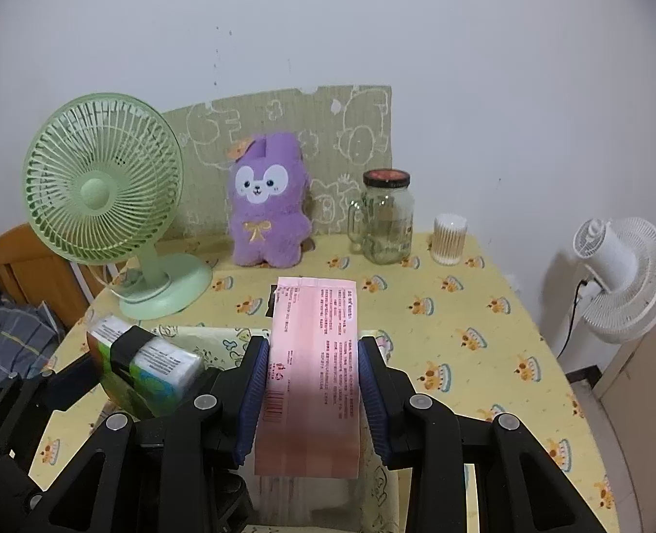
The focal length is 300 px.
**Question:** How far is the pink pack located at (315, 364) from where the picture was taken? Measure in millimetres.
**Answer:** 116 mm, roughly.

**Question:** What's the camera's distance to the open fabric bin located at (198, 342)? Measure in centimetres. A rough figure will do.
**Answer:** 23 cm from the camera.

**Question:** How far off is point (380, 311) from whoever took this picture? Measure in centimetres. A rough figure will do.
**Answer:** Maybe 38 cm.

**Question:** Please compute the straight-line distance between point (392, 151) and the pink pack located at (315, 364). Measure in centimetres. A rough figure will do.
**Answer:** approx 47 cm

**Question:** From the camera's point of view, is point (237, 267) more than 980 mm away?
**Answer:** no

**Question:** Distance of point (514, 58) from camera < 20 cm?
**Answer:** no

